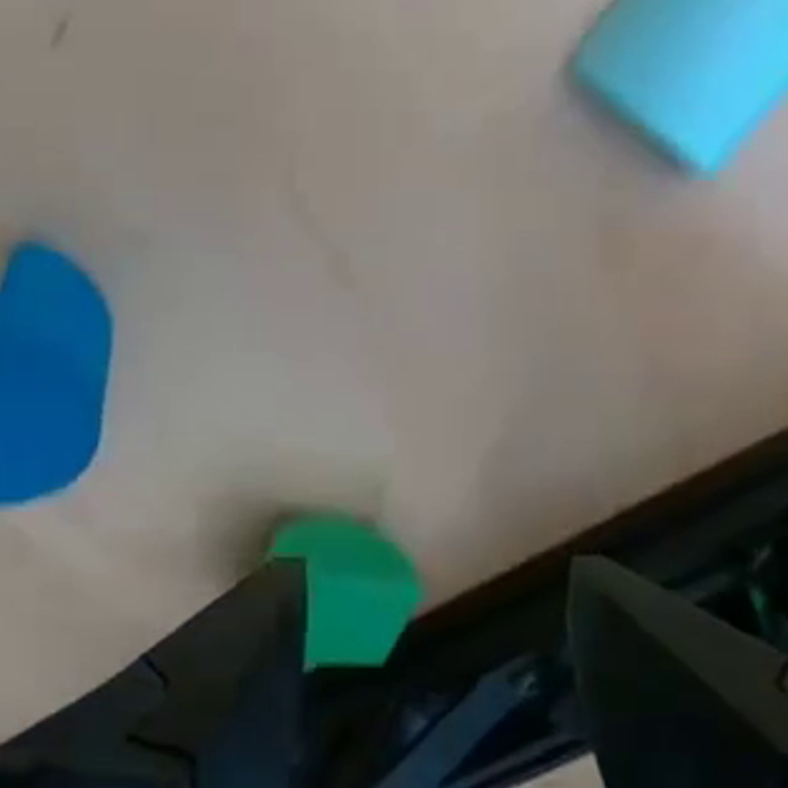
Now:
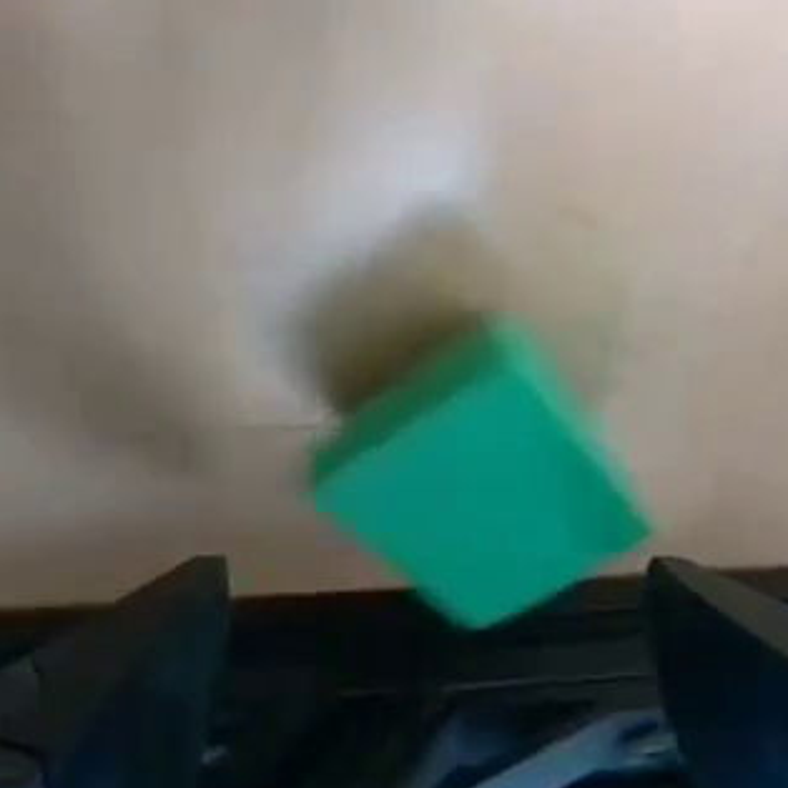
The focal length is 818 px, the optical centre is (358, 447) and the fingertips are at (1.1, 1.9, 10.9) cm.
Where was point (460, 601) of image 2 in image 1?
[367, 659]
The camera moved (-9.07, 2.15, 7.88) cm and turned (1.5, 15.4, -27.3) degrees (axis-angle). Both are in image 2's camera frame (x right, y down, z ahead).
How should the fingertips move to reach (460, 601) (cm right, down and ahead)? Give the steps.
Match in image 1: (367, 659)
Lens distortion: small
With the camera's turn undone = (367, 659) rotated by (-1.5, -15.4, 27.3) degrees = (39, 618)
Shift in x = 39 − 460 = -421 px
Pixels from centre = 39 − 358 = -319 px
Depth = (focal length × move right − pixels from centre × move ahead) ÷ shift = (818 × (-9.07) − (-319) × 7.88) ÷ (-421) = (-7419.26 − (-2513.72)) ÷ (-421) = -4905.54 ÷ (-421) = 11.7 cm
Right of the camera = (x − centre x) × depth ÷ focal length = (460 − 358) × 11.7 ÷ 818 = 1.5 cm
Down from the camera = (y − centre y) × depth ÷ focal length = (601 − 447) × 11.7 ÷ 818 = 2.2 cm
Offset = (right, down, depth) − fingertips = (1.5, 2.2, 11.7) − (1.1, 1.9, 10.9) = (0.4, 0.3, 0.8) cm
Would the fingertips close on that exact spot? maybe
